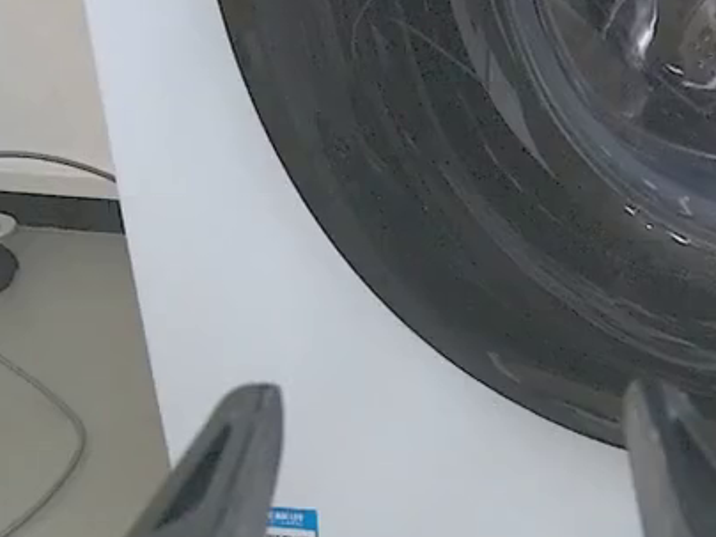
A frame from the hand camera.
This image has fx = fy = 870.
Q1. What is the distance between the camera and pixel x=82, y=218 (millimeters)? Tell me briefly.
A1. Its depth is about 1077 mm.

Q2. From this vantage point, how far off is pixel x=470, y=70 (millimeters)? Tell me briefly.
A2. That's 348 mm.

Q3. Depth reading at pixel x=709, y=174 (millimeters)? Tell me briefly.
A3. Its depth is about 393 mm.

